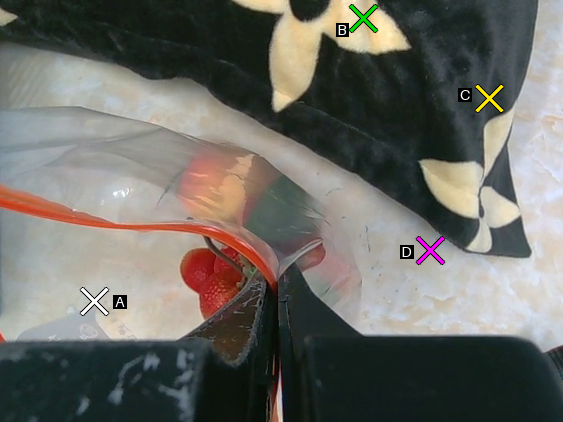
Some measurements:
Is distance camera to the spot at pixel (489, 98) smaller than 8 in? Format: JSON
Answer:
{"estimate": false}
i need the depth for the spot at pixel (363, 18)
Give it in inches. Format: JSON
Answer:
{"estimate_in": 10.5}
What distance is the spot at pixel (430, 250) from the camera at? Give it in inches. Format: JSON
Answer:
{"estimate_in": 14.5}
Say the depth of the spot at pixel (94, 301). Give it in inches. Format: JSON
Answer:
{"estimate_in": 13.9}
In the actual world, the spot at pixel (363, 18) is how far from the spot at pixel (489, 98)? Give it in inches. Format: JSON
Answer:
{"estimate_in": 4.5}
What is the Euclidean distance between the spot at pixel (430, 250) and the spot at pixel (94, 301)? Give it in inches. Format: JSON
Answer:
{"estimate_in": 12.1}
